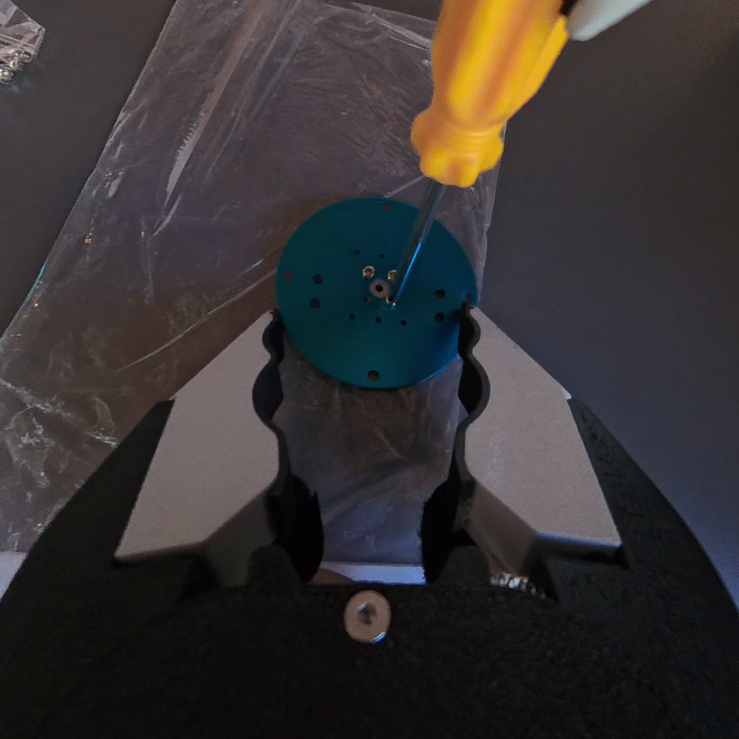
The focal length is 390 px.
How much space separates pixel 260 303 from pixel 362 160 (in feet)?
0.26

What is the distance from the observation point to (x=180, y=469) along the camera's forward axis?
0.08 metres

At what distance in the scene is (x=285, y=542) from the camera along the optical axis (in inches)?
5.42

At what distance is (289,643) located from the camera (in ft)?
0.16

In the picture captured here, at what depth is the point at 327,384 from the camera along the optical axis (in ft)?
0.49

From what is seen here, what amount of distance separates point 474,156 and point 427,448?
10.4 cm

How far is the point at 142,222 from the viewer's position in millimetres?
161

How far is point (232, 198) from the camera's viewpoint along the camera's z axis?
0.16 metres

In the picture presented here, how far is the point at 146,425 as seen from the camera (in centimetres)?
8.5

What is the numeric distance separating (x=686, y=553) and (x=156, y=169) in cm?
21.3

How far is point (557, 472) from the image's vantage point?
7.4cm

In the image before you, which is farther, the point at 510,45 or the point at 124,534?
the point at 124,534

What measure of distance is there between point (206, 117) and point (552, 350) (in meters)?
0.18

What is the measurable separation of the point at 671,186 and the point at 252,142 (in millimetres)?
191

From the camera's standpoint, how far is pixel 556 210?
0.17 metres

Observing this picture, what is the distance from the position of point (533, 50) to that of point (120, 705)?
90 mm

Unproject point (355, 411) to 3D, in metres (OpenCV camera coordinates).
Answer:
(-0.005, 0.015, 0.147)

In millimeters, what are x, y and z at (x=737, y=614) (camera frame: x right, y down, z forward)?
(51, 34, 55)

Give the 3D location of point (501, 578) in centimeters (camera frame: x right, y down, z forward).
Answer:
(2.4, 3.7, 7.2)
